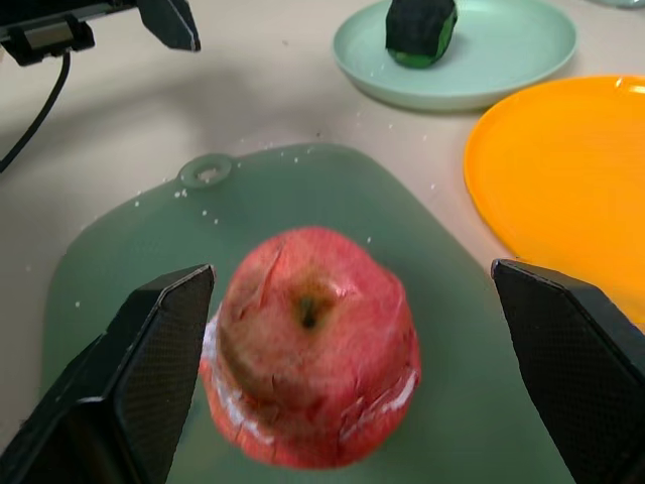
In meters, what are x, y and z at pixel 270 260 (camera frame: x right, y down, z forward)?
(-0.015, 0.006, 0.129)

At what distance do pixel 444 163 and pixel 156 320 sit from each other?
0.741 ft

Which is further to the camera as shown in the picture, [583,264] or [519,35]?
[519,35]

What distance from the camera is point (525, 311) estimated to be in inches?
3.35

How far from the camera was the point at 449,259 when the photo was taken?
0.206 meters

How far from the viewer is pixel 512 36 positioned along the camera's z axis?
0.329 meters

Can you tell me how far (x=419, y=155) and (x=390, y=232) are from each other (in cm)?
7.2

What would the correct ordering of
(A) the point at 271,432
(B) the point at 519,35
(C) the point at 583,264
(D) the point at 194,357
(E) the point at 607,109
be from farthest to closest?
(B) the point at 519,35
(E) the point at 607,109
(C) the point at 583,264
(A) the point at 271,432
(D) the point at 194,357

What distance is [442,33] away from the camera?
316 millimetres

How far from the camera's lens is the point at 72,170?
0.953 ft

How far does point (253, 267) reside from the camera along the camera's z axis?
0.127 metres

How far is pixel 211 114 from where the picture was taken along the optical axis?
0.323 m

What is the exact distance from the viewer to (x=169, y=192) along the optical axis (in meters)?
0.260

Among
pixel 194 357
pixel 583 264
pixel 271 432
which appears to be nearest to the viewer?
pixel 194 357

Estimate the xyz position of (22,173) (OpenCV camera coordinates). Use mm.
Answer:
(-222, -50, 294)

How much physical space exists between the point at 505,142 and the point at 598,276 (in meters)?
0.106

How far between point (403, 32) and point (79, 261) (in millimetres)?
287

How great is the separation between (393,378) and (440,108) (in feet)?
0.743

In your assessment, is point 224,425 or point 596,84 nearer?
point 224,425

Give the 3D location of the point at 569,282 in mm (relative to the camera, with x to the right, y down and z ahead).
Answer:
(48, 8, 76)

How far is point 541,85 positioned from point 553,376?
10.59 inches

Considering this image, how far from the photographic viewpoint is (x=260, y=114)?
31.6 cm

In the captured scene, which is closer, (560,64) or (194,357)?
(194,357)
